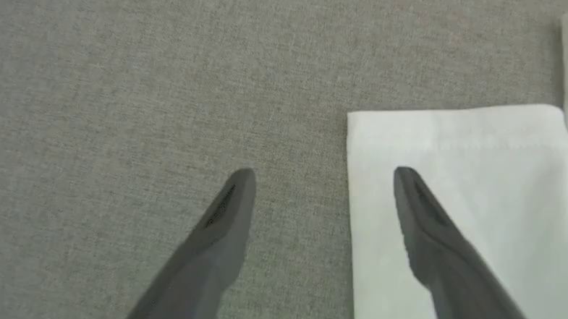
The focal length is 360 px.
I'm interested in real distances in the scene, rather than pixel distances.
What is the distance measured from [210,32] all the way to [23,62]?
98 mm

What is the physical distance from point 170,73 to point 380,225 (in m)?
0.124

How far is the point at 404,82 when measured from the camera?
6.59 inches

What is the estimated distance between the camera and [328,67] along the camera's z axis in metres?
0.172

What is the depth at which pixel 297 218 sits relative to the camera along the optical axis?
0.521 ft

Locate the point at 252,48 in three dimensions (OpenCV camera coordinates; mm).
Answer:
(-15, -56, 178)

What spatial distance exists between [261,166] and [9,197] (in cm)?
12.0

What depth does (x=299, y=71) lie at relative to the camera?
173 mm

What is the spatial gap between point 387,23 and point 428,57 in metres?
0.027

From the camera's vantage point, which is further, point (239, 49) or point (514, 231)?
point (239, 49)

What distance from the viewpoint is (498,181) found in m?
0.153

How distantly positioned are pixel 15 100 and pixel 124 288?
0.362ft

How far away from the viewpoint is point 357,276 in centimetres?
15.1

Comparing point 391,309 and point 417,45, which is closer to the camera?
point 391,309

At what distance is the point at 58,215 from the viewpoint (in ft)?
0.556

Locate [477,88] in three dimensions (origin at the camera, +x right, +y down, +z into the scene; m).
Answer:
(0.093, -0.034, 0.164)

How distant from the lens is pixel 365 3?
7.05 inches

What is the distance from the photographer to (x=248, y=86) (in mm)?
174

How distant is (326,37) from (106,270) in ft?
0.490

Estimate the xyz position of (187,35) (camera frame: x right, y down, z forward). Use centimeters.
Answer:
(-4.9, -6.3, 18.3)
